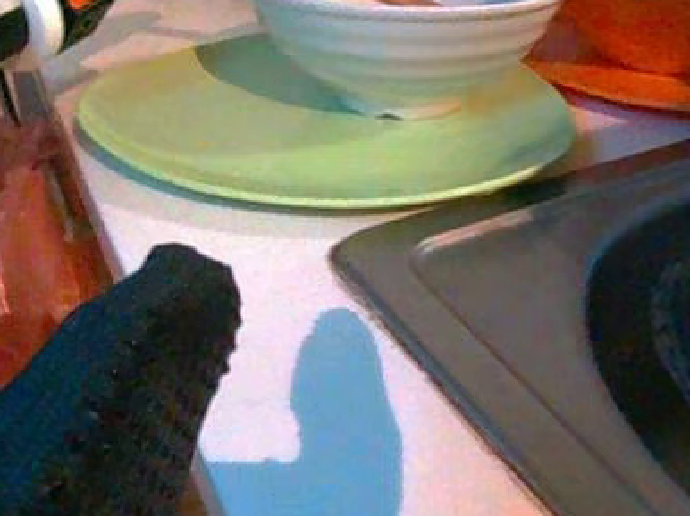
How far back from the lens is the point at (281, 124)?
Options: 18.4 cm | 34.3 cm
34.3 cm
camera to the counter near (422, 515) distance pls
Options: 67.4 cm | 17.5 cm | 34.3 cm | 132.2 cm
17.5 cm
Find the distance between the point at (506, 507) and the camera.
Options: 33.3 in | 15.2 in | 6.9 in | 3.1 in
6.9 in
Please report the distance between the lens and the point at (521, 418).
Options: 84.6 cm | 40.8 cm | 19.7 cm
19.7 cm
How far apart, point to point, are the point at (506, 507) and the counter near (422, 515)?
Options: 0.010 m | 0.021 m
0.021 m
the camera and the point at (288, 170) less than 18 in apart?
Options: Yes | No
Yes
